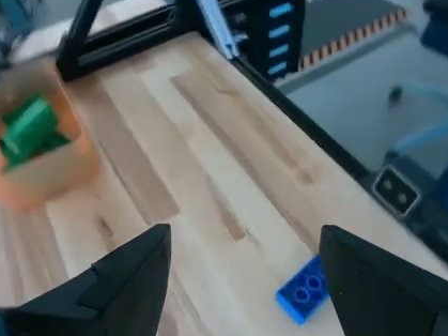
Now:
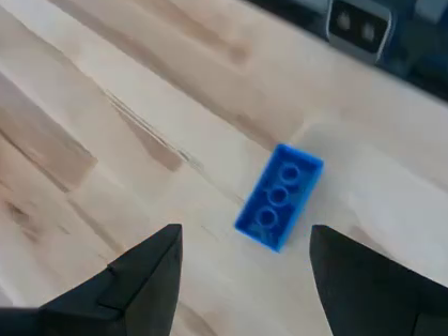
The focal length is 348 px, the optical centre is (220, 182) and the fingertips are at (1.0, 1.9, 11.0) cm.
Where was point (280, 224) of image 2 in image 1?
[310, 303]
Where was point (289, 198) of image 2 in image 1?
[321, 288]
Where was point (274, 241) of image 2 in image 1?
[303, 313]
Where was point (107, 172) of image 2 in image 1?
[185, 222]
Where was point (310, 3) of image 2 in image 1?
[364, 164]
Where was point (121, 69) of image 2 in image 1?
[219, 156]
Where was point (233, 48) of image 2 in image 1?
[304, 173]
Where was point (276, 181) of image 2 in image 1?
[315, 273]
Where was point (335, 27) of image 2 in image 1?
[380, 186]
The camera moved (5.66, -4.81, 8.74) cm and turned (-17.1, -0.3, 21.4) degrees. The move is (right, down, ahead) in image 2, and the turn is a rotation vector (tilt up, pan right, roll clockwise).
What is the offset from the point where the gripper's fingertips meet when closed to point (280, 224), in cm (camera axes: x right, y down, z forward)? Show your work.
In image 1: (310, 303)
Lens distortion: small
Corrected for the turn = (310, 303) rotated by (17.1, 0.3, -21.4) degrees = (326, 158)
Disparity in y = 158 - 224 = -66 px
Pixels from centre = 158 - 182 = -24 px
Depth = (focal length * move down - pixels from centre * move ahead) / disparity = (348 * (-4.81) - (-24) * 8.74) / (-66) = (-1673.88 - (-209.76)) / (-66) = -1464.12 / (-66) = 22.2 cm
Right of the camera = (x - centre x) * depth / focal length = (280 - 220) * 22.2 / 348 = 3.8 cm
Down from the camera = (y - centre y) * depth / focal length = (224 - 182) * 22.2 / 348 = 2.7 cm
From the fingertips = (right, down, depth) - fingertips = (3.8, 2.7, 22.2) - (1.0, 1.9, 11.0) = (2.8, 0.8, 11.2) cm
Between the fingers? no
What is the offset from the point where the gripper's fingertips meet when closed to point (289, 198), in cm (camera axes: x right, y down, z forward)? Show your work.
In image 1: (321, 288)
Lens distortion: small
Corrected for the turn = (321, 288) rotated by (17.1, 0.3, -21.4) degrees = (332, 141)
Disparity in y = 141 - 198 = -57 px
Pixels from centre = 141 - 182 = -41 px
Depth = (focal length * move down - pixels from centre * move ahead) / disparity = (348 * (-4.81) - (-41) * 8.74) / (-57) = (-1673.88 - (-358.34)) / (-57) = -1315.54 / (-57) = 23.1 cm
Right of the camera = (x - centre x) * depth / focal length = (289 - 220) * 23.1 / 348 = 4.6 cm
Down from the camera = (y - centre y) * depth / focal length = (198 - 182) * 23.1 / 348 = 1.1 cm
From the fingertips = (right, down, depth) - fingertips = (4.6, 1.1, 23.1) - (1.0, 1.9, 11.0) = (3.6, -0.8, 12.1) cm
Between the fingers? no
